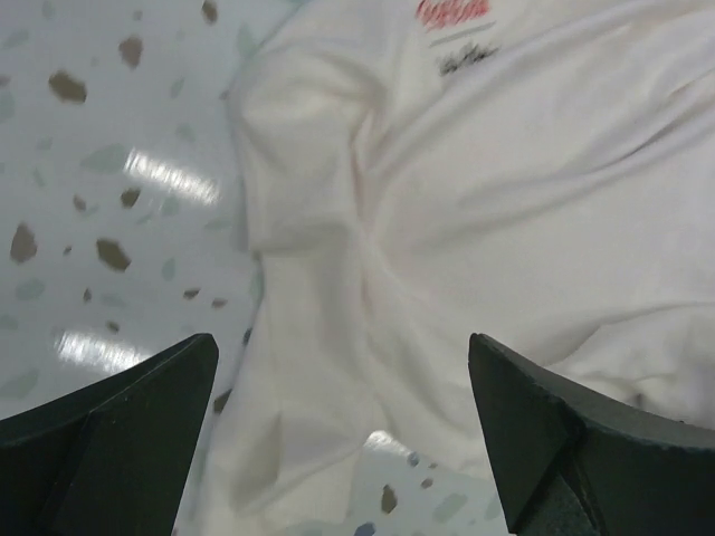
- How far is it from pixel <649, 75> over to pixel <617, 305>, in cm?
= 18.4
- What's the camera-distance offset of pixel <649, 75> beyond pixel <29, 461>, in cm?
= 27.7
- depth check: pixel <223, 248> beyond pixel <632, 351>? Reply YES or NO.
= NO
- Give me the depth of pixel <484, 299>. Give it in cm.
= 30.4
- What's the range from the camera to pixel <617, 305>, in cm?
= 33.7
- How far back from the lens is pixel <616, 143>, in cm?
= 33.3
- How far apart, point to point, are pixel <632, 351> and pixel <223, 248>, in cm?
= 31.7
